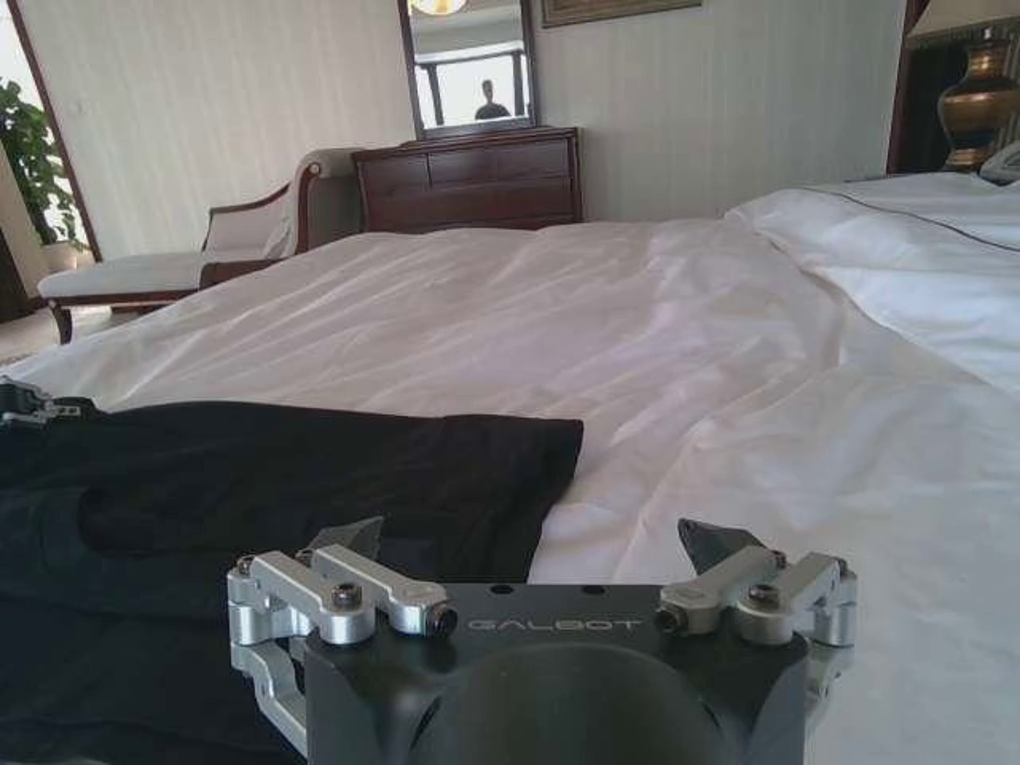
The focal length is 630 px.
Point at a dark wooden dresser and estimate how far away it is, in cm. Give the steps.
Location: (515, 179)
Edges: (361, 198), (578, 174)
Apparent size = sqrt((578 - 361)^2 + (198 - 174)^2) = 218 px
Real size ≈ 113.5 cm
Depth = focal length * real size / apparent size = 630 * 113.5 / 218 = 328.0 cm
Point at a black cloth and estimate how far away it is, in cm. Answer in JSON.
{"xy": [129, 509], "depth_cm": 45.7}
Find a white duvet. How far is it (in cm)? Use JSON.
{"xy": [791, 370], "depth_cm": 59.2}
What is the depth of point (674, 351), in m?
0.68
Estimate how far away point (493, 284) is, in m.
1.05
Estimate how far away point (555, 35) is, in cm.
327.8
